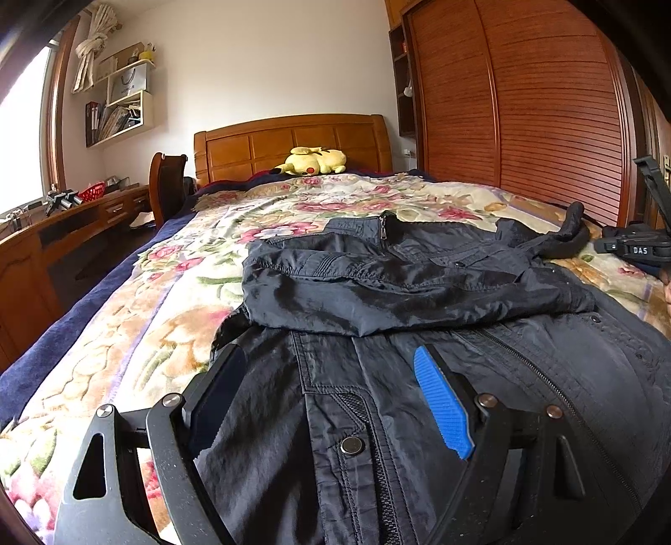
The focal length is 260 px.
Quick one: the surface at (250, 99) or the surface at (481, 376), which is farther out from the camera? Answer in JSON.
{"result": "surface at (250, 99)"}
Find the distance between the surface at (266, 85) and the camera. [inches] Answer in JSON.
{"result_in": 57.4}
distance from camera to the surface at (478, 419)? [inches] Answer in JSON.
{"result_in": 2.5}
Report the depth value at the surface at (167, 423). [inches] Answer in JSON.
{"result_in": 2.3}
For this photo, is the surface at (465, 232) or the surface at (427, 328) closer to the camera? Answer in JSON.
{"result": "surface at (427, 328)"}
